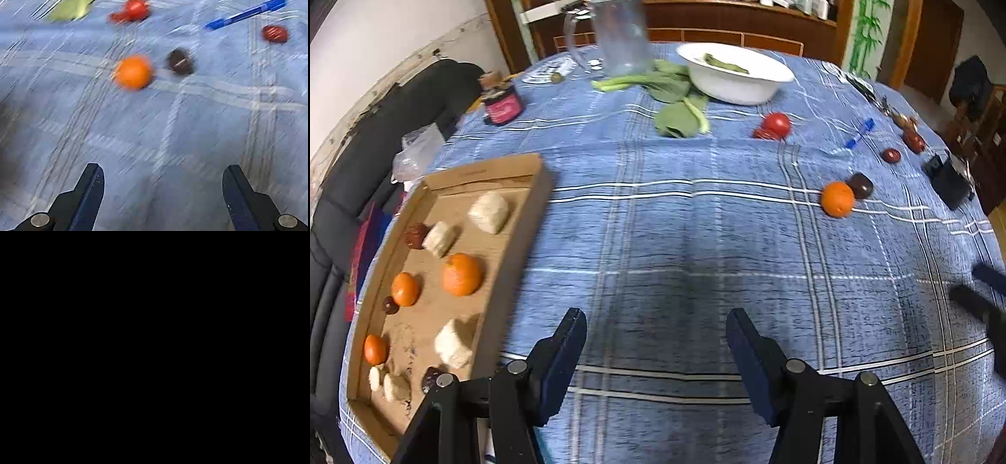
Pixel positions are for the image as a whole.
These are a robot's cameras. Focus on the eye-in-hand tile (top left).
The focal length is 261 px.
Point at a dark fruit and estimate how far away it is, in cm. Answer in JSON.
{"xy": [180, 61], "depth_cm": 23.5}
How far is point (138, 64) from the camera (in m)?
0.230
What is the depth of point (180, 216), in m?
0.166
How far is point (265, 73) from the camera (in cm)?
23.4
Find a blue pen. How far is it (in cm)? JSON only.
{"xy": [246, 13], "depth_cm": 29.6}
